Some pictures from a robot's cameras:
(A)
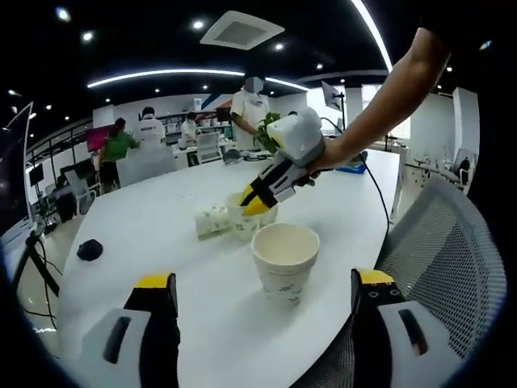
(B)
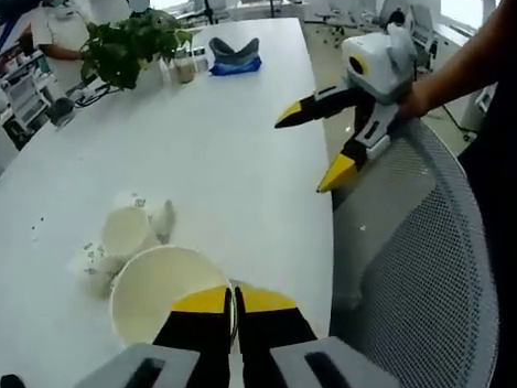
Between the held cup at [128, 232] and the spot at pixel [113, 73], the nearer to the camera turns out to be the held cup at [128, 232].
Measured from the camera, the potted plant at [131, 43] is 52 cm away.
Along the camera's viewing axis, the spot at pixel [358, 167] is 23 cm out.
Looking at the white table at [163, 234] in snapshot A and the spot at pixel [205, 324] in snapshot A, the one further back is the white table at [163, 234] in snapshot A.
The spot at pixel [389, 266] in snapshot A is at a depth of 23 cm.
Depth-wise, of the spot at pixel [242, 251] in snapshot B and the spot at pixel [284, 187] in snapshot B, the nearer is the spot at pixel [242, 251] in snapshot B.
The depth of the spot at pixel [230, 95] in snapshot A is 566 cm.
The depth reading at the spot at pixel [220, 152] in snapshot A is 314 cm.
